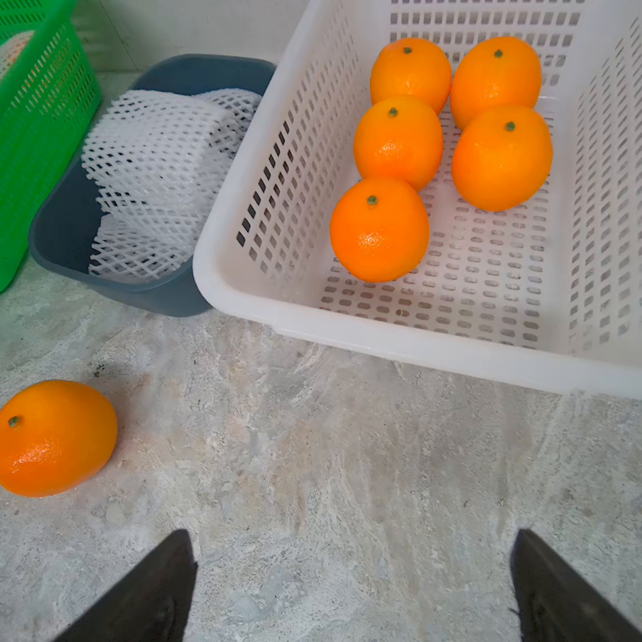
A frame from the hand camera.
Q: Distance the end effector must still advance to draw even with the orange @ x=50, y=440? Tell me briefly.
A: Something like 12.3 centimeters.
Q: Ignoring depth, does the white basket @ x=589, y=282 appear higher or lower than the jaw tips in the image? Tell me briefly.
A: The white basket @ x=589, y=282 is higher in the image.
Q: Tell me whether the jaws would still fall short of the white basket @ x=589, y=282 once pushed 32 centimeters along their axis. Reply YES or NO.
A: NO
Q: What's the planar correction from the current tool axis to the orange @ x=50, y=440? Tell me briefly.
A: It's 19.8 centimeters left and 7.4 centimeters down.
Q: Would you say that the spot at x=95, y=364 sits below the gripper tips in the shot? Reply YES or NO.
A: NO.
